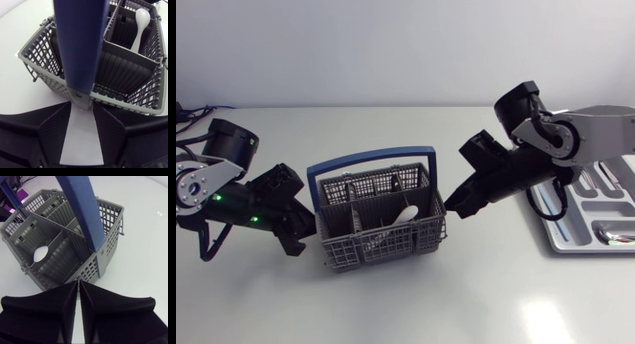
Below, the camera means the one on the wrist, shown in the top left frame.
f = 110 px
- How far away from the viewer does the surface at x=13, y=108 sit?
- approx. 18.4 cm
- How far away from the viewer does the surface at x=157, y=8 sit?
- approx. 31.8 cm
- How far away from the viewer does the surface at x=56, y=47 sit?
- approx. 14.8 cm
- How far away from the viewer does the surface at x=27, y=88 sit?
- approx. 20.2 cm
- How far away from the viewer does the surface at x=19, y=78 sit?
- approx. 21.1 cm
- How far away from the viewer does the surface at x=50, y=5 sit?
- approx. 33.8 cm
